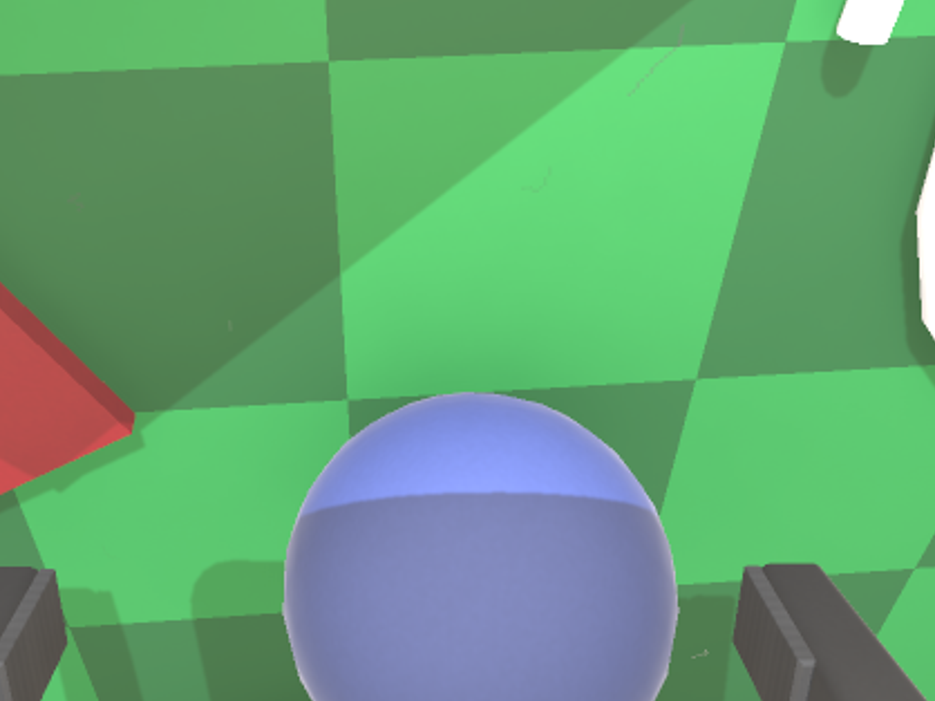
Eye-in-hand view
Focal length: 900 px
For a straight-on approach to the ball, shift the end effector 0.7 cm right and 2.1 cm up.
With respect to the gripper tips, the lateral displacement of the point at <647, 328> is 3.0 cm right.
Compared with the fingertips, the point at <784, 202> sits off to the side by 4.2 cm right.
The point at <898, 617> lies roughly 9.5 cm from the fingertips.
